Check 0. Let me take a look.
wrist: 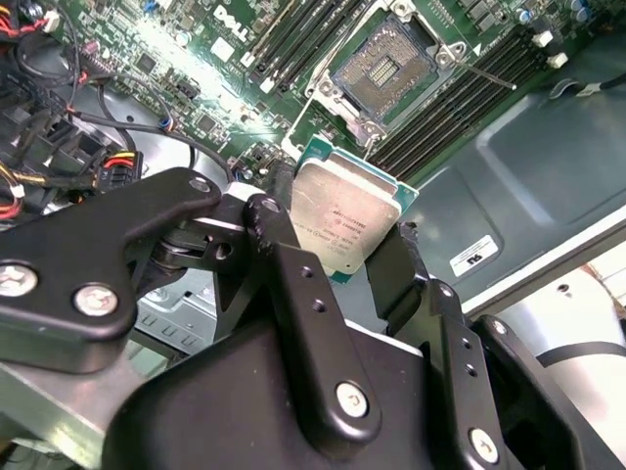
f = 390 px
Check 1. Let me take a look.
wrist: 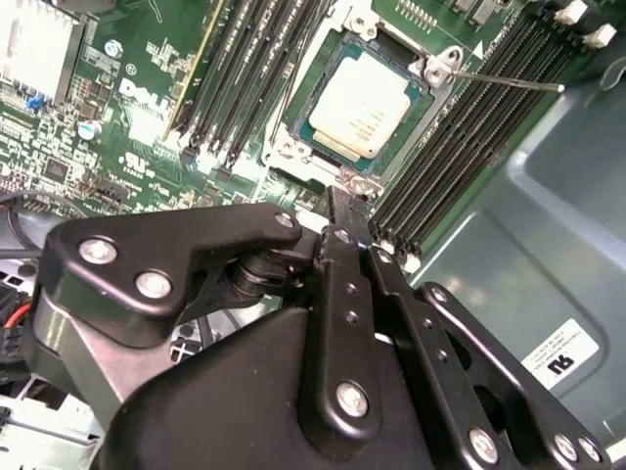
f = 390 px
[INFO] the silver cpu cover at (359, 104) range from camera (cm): 19.9
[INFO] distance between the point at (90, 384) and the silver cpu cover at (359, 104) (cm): 17.4
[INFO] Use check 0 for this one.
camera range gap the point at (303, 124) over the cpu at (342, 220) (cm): 15.8
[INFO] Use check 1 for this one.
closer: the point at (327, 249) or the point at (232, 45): point at (327, 249)
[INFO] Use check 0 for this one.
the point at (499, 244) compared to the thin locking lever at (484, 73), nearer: point at (499, 244)
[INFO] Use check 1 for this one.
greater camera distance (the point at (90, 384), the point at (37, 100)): point at (37, 100)
